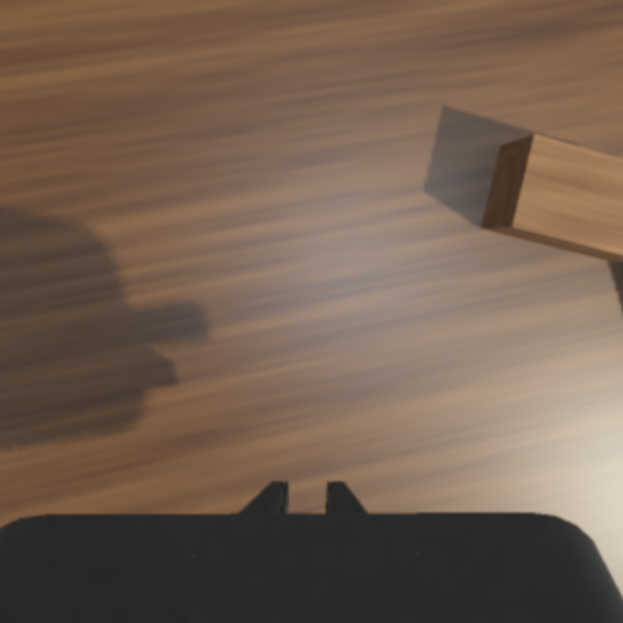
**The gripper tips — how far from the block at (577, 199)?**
approx. 105 mm

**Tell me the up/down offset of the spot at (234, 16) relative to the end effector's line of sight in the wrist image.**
up: 106 mm

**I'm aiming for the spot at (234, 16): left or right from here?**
left

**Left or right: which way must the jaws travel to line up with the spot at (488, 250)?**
right

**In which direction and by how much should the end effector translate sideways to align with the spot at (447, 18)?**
right: 38 mm

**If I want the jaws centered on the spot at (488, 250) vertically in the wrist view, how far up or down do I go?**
up: 41 mm

